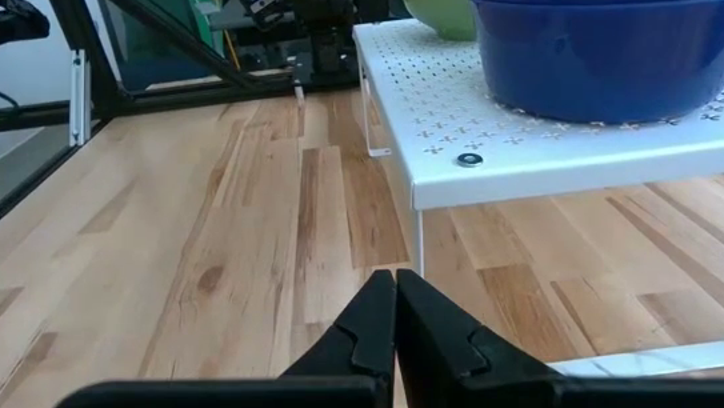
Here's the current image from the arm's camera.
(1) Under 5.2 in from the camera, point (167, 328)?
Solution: no
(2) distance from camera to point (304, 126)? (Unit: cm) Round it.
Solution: 59 cm
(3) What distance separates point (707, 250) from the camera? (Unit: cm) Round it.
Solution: 31 cm
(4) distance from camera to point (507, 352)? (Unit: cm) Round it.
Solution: 6 cm
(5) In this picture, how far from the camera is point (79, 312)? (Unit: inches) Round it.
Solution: 12 in
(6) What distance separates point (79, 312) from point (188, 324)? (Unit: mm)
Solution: 91 mm
